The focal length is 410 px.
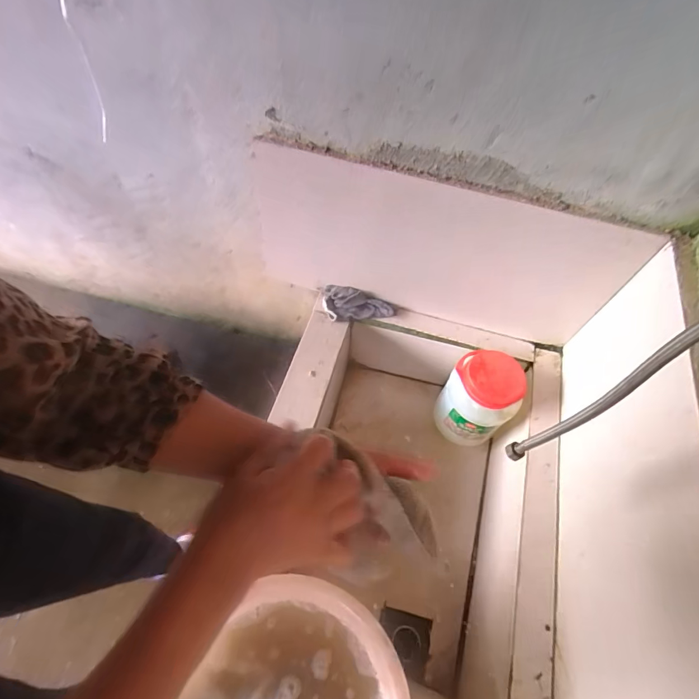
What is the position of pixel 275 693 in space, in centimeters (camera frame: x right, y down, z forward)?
(-11.0, 51.1, 60.8)

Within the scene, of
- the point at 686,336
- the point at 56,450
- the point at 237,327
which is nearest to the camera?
the point at 56,450

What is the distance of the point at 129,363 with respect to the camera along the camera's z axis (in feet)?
1.071

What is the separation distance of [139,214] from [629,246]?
3.739ft

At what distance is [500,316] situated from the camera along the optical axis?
3.409ft

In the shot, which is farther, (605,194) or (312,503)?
(605,194)

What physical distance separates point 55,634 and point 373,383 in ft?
3.300

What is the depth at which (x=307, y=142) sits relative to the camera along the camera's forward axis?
0.783 metres

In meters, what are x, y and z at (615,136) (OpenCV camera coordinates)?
(0.445, -0.356, 0.685)

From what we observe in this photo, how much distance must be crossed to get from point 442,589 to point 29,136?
1.389 meters

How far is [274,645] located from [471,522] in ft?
1.920

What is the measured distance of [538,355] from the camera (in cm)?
105.4

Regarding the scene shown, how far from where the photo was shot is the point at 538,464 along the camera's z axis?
0.867m

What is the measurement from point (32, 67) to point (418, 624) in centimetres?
139.6

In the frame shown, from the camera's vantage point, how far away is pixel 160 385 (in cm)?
33.9

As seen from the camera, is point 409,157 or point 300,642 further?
point 409,157

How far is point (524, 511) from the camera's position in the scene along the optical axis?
0.838 metres

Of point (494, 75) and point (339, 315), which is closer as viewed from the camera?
point (494, 75)

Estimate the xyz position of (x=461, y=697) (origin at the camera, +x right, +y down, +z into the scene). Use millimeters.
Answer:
(230, 713, 839)

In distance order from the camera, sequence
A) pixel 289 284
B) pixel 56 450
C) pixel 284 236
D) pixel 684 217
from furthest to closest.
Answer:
pixel 289 284, pixel 284 236, pixel 684 217, pixel 56 450

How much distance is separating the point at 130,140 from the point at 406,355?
2.734 ft

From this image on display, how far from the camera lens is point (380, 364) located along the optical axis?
1209 millimetres

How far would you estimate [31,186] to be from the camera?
1.049m
